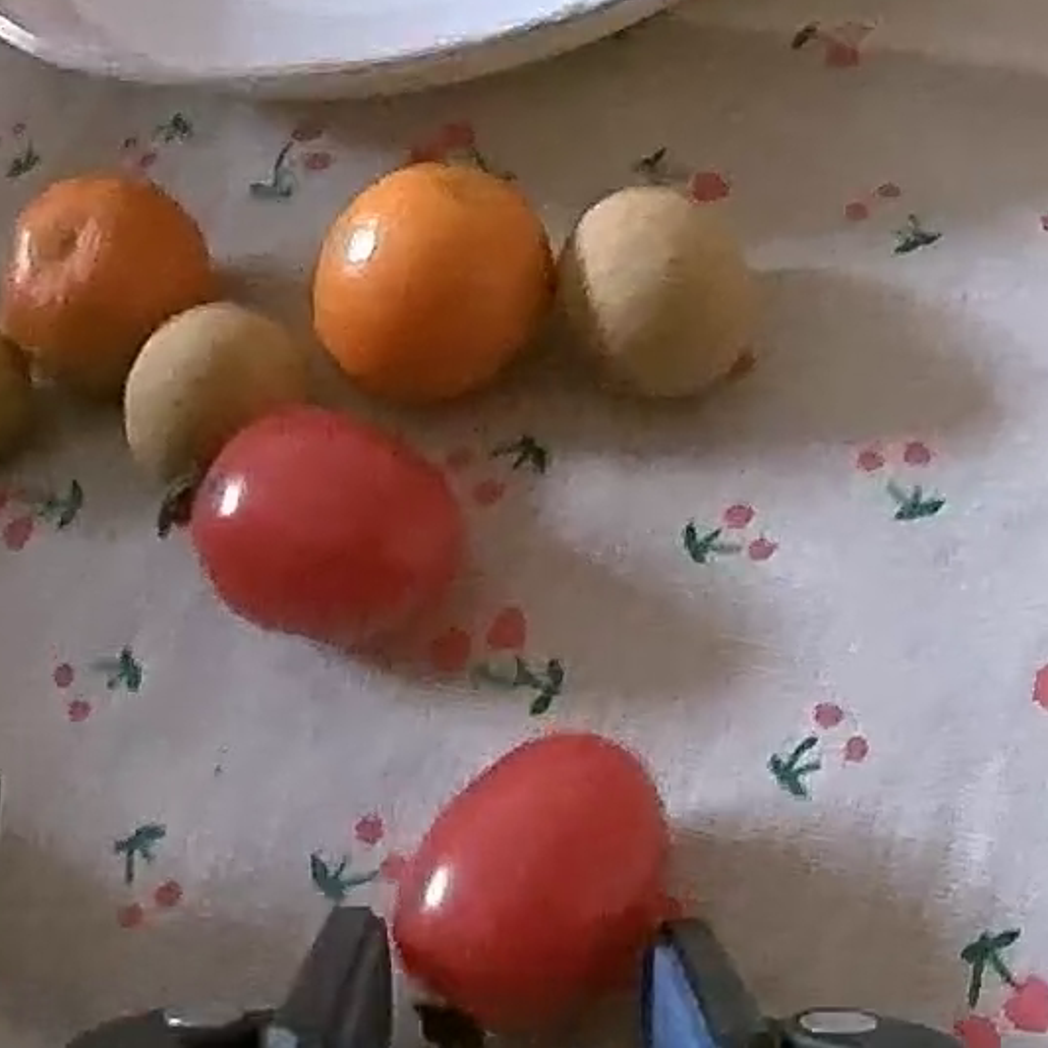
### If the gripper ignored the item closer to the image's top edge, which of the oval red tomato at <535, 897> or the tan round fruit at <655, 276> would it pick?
the oval red tomato

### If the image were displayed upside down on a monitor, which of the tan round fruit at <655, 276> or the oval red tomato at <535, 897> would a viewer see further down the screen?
the tan round fruit

